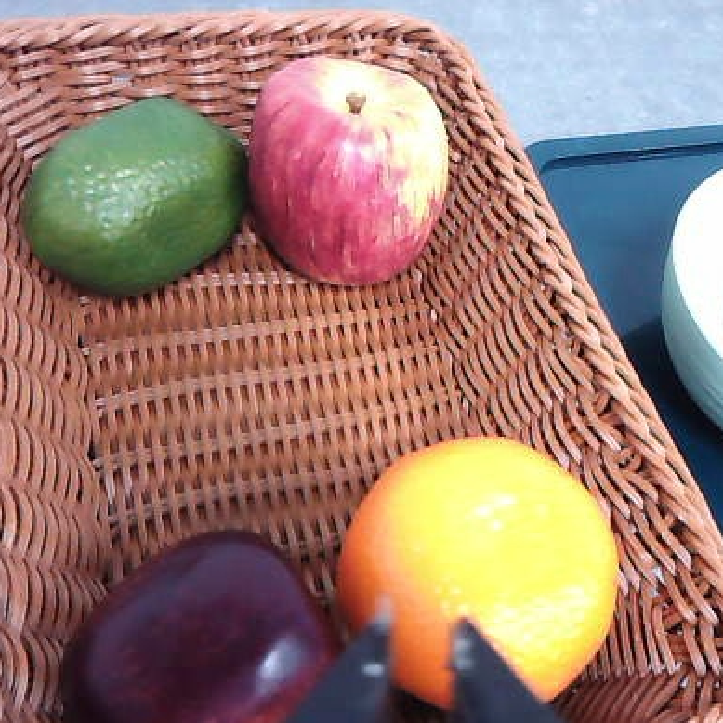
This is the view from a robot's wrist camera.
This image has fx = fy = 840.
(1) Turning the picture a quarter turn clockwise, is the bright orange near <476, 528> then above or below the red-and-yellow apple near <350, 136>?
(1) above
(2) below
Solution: 2
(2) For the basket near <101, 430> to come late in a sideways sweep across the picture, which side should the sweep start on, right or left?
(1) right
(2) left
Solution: 1
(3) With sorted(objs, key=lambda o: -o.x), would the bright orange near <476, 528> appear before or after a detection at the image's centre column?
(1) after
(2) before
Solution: 2
